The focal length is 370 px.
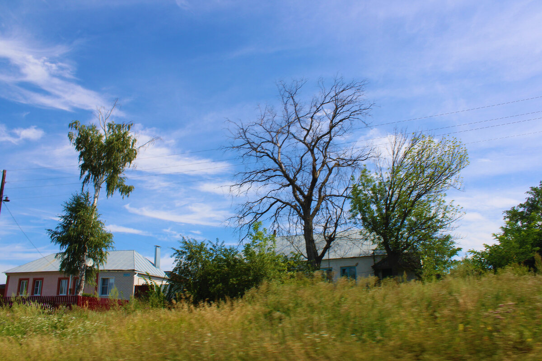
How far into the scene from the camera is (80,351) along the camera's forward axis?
5664mm

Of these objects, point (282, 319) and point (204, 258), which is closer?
point (282, 319)

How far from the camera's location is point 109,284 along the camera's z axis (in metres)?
32.2

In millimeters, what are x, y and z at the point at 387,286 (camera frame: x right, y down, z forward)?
(2343, 2134, 7355)

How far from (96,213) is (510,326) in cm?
2685

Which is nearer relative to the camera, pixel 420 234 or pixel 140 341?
pixel 140 341

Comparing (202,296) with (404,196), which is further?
(404,196)

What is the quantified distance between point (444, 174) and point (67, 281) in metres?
33.6

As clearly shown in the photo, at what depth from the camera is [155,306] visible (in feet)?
47.4

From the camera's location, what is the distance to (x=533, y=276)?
267 inches

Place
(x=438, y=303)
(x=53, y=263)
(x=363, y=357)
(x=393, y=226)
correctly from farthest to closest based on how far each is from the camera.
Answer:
(x=53, y=263), (x=393, y=226), (x=438, y=303), (x=363, y=357)

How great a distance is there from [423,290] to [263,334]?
316cm

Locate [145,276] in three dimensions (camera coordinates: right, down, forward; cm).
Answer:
(-1137, 872, 3300)

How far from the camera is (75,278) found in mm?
26875

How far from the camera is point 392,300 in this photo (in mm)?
5945

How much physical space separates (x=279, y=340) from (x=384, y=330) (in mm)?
1376

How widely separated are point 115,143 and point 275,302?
2377 centimetres

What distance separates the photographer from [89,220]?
2533 centimetres

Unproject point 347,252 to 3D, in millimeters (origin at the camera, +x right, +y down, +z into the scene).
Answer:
(6605, 6292, 31688)

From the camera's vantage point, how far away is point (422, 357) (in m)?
3.90

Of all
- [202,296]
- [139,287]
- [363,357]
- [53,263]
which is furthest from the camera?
[53,263]

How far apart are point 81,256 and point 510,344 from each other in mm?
26930

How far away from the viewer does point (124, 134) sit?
28062 mm
